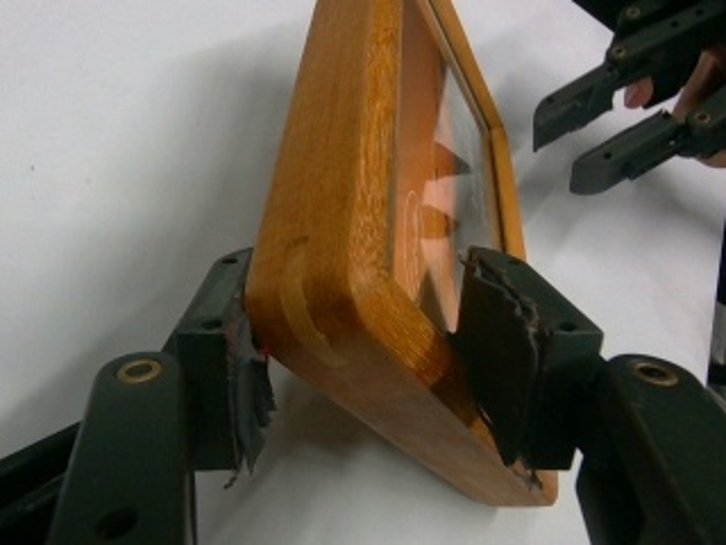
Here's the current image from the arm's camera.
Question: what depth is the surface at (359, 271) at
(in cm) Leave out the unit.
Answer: 7.2

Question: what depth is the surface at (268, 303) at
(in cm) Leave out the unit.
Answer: 7.8

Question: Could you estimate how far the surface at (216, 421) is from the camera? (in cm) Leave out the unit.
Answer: 7.3

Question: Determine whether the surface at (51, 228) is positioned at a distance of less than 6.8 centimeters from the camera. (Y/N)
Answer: N

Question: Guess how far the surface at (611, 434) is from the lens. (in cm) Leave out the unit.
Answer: 6.9

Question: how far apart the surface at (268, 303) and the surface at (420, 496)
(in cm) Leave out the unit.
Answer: 9.5

